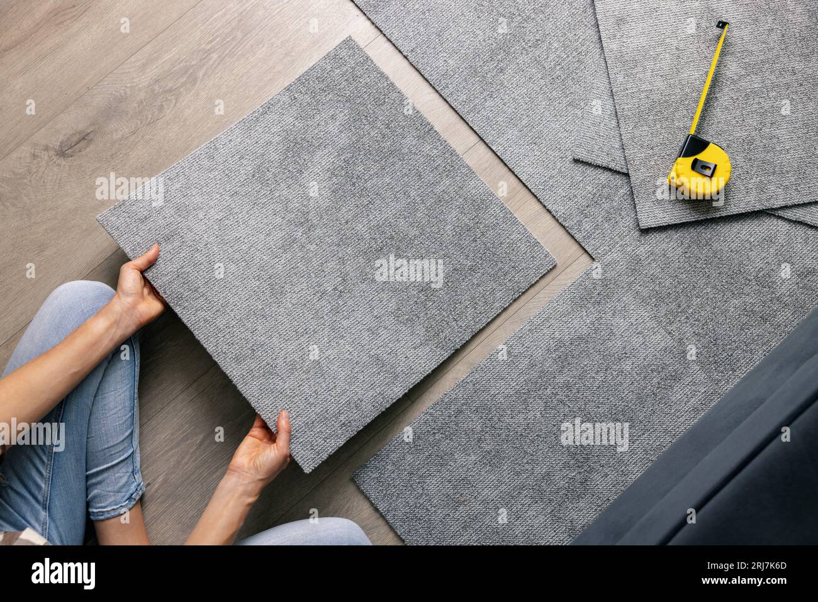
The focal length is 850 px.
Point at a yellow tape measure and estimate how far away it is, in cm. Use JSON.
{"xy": [700, 152], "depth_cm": 95.2}
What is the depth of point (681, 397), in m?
0.946
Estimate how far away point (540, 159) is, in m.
0.975
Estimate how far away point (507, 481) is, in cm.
93.5
